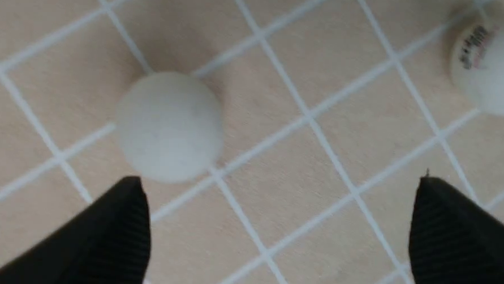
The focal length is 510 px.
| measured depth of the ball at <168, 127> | 7 in |
